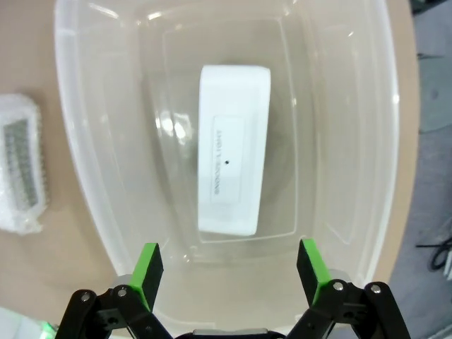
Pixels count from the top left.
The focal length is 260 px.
Question: i need the depth for the unwrapped clock
Answer: ~18.4 cm

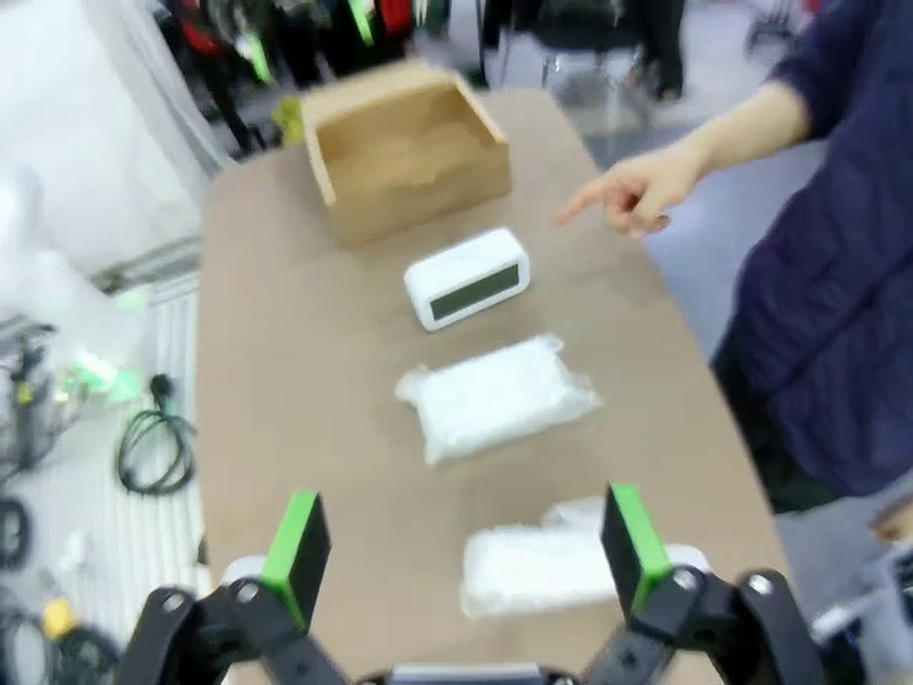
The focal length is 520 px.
Question: i need the depth for the unwrapped clock @ <467, 278>
Answer: ~54.6 cm

